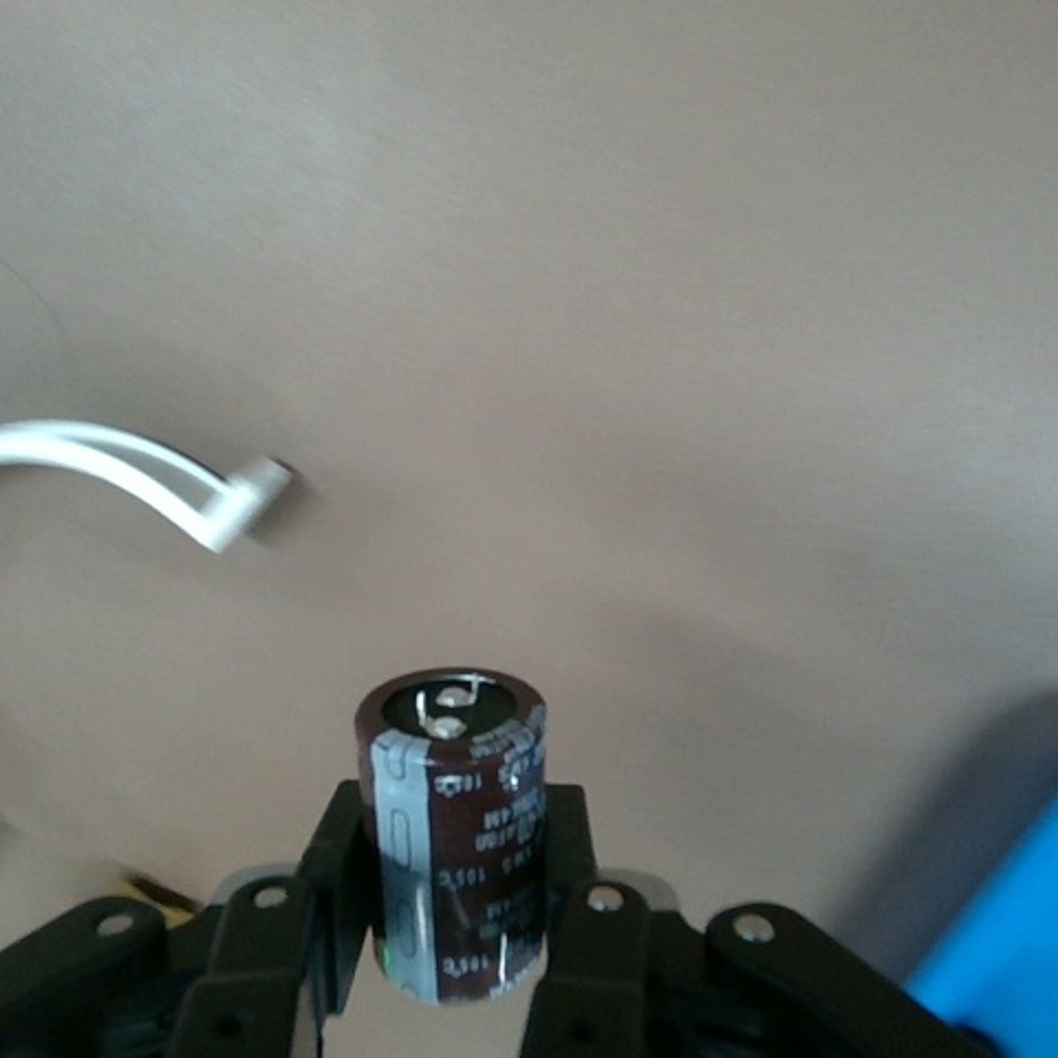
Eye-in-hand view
**Question:** What's your best estimate of how long the electrolytic capacitor is? Reply in plain English.
**Answer:** 5.2 cm or so.

**Question:** Would you say the electrolytic capacitor is wider than 6.1 cm? Write 1 for yes and 0 for no.
**Answer:** 0

